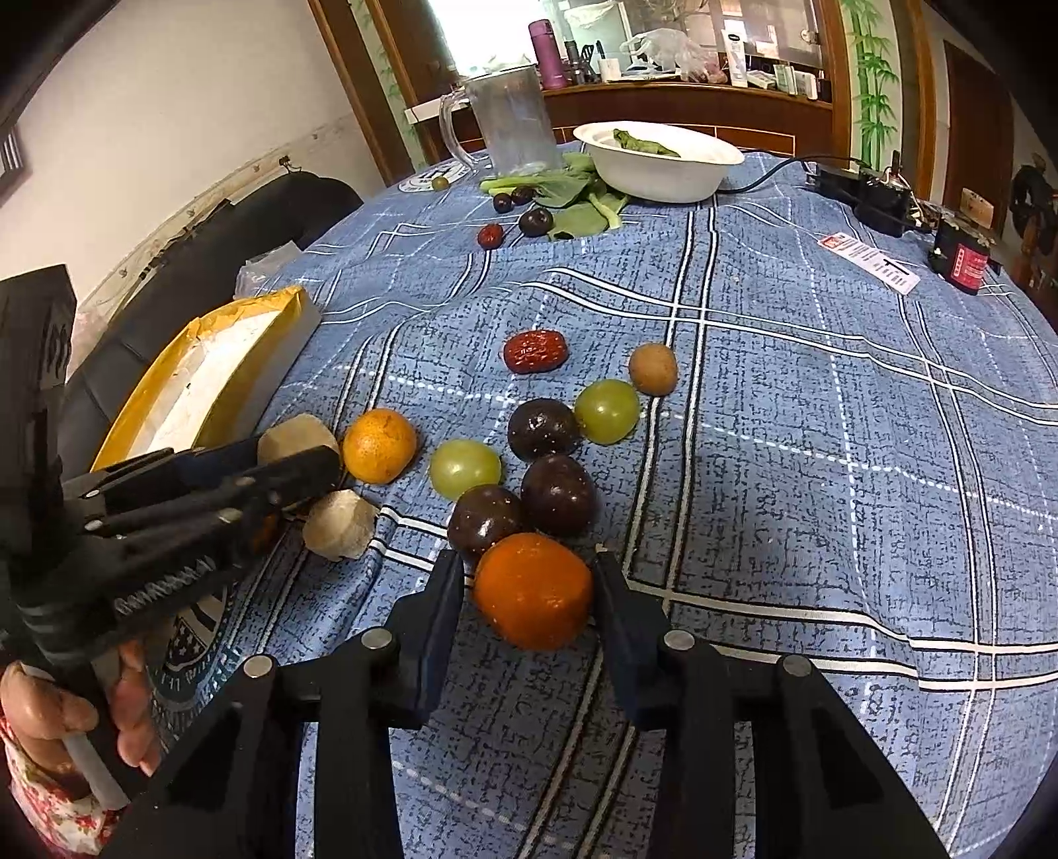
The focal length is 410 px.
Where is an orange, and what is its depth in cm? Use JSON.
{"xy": [530, 585], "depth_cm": 9.9}
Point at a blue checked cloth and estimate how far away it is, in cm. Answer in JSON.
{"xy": [843, 487], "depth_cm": 12.0}
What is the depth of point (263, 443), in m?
0.163
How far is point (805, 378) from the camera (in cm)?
15.4
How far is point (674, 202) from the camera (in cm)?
27.6
